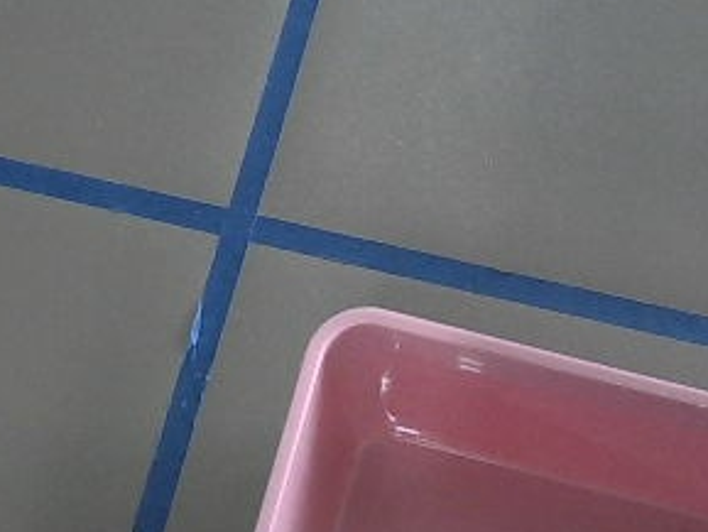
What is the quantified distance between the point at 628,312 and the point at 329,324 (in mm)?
144

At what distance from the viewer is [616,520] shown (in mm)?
350

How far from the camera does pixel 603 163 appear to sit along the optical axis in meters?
0.393

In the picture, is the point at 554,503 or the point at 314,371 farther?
the point at 554,503

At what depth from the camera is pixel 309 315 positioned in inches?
14.92

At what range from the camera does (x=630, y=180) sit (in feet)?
1.283

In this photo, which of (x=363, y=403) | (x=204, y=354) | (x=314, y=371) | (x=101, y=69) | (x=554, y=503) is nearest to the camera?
(x=314, y=371)

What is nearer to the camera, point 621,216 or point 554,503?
point 554,503

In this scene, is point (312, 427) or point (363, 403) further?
point (363, 403)

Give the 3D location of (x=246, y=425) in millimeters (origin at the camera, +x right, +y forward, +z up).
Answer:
(-35, 367, -52)

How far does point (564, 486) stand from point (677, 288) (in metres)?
0.079

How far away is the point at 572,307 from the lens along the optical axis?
377 mm

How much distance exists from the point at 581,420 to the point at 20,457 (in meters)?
0.183

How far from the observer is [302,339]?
37.6cm

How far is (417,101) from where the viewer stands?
40.3 centimetres

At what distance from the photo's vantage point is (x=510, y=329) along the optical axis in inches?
14.76

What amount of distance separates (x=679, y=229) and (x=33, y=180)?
222mm

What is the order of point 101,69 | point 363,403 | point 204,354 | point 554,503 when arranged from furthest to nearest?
point 101,69 > point 204,354 > point 554,503 > point 363,403

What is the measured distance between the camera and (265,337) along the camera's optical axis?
37.7cm

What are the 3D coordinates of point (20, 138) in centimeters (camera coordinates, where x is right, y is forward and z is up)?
(-11.5, 40.3, 4.4)

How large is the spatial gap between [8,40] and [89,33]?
0.028m

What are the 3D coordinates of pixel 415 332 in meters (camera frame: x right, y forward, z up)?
(0.015, 0.268, -0.016)
